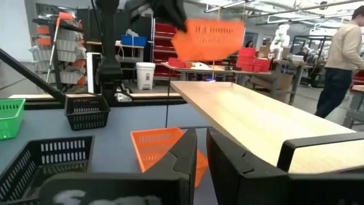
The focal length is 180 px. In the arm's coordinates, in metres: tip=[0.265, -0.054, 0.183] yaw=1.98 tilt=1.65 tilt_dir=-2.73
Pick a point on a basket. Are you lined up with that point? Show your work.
Basket: at (207, 37)
Going straight down, the gripper lands at: (193, 196)
Offset right in the picture ≈ 0.037 m
Offset up in the picture ≈ 0.322 m
Picture right, in the arm's axes = (cos(yaw), sin(yaw)) = (cos(1.98), sin(1.98)) = (-0.398, 0.917)
Picture up, in the arm's axes = (-sin(yaw), cos(yaw)) = (-0.917, -0.398)
Move = offset right × picture right + offset up × picture up = 0.037 × (-0.398, 0.917) + 0.322 × (-0.917, -0.398) = (-0.310, -0.094) m
Goal = tip + move = (0.265, -0.054) + (-0.310, -0.094) = (-0.045, -0.148) m
Distance to move = √((-0.310)² + (-0.094)²) = 0.324 m
Lined up (within 0.02 m)? 0.324 ≥ 0.02, so no
